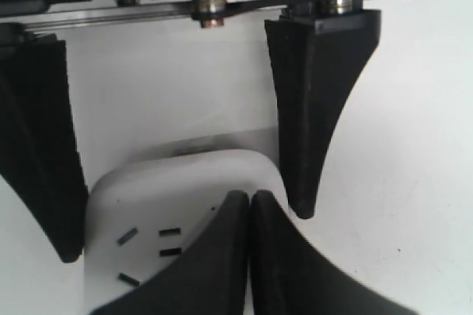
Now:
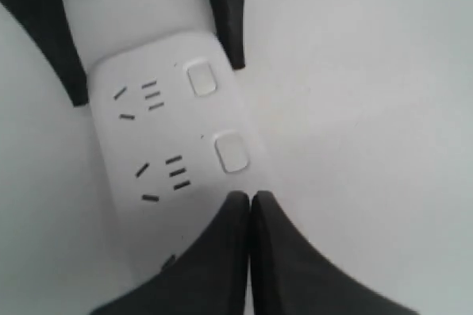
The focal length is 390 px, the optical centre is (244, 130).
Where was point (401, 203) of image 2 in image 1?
out of view
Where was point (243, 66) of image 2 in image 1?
[307, 214]
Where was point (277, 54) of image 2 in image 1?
[355, 189]
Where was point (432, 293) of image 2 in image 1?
out of view
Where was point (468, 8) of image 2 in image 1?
out of view
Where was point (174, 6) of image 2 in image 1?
[220, 88]
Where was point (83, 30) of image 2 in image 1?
[96, 104]
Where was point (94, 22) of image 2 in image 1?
[110, 94]
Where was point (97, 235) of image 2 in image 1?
out of view
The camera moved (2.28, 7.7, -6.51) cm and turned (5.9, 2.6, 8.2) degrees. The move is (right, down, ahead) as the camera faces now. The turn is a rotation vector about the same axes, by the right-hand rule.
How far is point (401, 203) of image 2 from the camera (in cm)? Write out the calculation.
Same point in image 1: out of view, so can't triangulate
Estimated depth: about 18.6 cm
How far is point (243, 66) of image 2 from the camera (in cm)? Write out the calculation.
Same point in image 1: (307, 214)
Lens distortion: small
Corrected for the turn = (307, 214) rotated by (-5.9, -2.6, -8.2) degrees = (305, 247)
Parallax in y = 247 - 66 = 181 px
Pixels from centre = 247 - 130 = 117 px
Depth = (focal length * move down - pixels from centre * move ahead) / parallax = (390 * 7.7 - 117 * (-6.51)) / 181 = (3003 - (-761.67)) / 181 = 3764.67 / 181 = 20.8 cm
